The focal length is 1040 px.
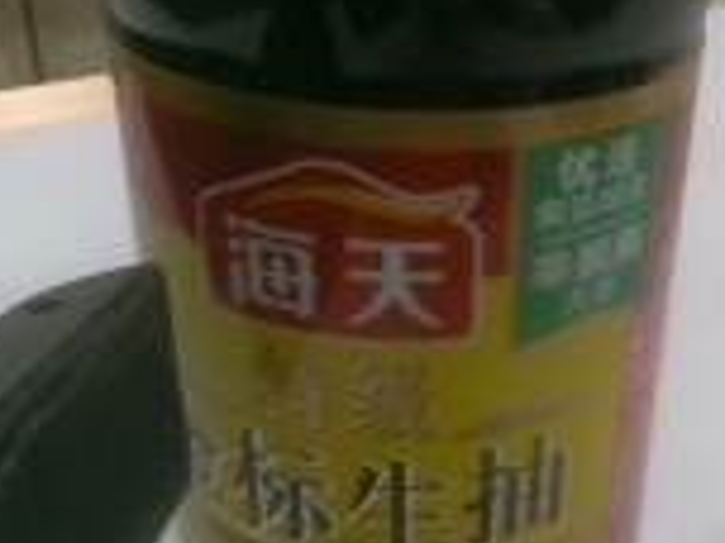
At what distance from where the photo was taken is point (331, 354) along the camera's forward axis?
9.9cm

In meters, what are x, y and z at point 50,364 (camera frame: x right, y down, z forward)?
(-0.021, 0.006, 0.078)

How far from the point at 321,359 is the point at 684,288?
23.0 centimetres

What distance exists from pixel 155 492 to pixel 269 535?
2.7 centimetres

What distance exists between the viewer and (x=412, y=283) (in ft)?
0.31

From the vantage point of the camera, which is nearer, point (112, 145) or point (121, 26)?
point (121, 26)

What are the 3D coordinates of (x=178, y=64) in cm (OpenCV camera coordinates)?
(-1.5, -1.8, 9.1)

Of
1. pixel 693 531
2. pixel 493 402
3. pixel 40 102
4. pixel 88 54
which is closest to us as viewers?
pixel 493 402

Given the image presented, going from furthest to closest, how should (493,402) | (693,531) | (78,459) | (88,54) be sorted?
(88,54) → (693,531) → (493,402) → (78,459)

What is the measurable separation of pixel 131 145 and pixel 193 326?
2.1 centimetres

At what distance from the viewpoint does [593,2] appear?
0.270ft

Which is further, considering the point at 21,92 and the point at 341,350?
the point at 21,92

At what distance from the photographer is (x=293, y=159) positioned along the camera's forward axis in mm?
90

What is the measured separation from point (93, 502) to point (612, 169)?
2.01 inches

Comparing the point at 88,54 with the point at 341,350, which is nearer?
the point at 341,350

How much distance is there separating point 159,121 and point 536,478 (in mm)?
51

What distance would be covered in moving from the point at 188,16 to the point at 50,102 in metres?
0.43

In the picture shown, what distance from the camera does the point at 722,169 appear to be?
37.7cm

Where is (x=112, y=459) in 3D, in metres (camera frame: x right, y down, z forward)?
(-0.018, 0.014, 0.083)

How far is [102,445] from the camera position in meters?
0.08

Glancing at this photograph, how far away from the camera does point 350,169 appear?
0.291 feet

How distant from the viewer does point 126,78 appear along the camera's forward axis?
0.10m

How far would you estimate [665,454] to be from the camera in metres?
0.24
